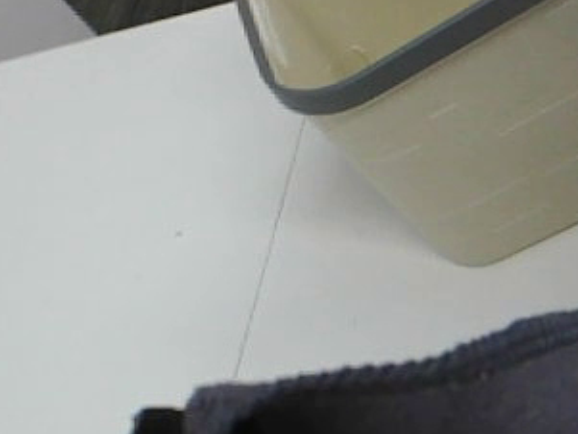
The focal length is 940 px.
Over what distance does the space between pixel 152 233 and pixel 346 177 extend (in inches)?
6.93

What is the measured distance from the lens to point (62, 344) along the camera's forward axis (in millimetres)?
757

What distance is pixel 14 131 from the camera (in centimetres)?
96.5

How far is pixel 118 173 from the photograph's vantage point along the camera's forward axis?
84.5 cm

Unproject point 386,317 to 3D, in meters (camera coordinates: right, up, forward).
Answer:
(0.063, -0.066, 0.625)

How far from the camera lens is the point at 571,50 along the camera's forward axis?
49.1 cm

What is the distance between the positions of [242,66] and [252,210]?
16.4cm

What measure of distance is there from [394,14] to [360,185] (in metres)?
0.133

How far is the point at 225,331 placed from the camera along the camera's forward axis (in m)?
0.685

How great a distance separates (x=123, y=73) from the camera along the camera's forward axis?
0.926 meters

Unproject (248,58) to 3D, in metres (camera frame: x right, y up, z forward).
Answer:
(-0.036, 0.141, 0.844)

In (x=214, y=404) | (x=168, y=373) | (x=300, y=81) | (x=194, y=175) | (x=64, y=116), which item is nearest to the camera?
(x=214, y=404)

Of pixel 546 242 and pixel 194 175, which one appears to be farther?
pixel 194 175

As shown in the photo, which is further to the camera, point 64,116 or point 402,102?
point 64,116

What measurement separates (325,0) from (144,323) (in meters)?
0.278

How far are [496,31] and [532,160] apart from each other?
0.102 meters

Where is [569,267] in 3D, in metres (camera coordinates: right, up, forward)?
(0.165, -0.030, 0.585)

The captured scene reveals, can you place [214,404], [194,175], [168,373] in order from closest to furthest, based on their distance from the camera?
[214,404]
[168,373]
[194,175]

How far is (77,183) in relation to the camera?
0.866 m

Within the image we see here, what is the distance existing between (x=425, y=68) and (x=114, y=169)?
1.444ft

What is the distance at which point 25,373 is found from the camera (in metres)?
0.760

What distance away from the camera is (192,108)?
0.842 m
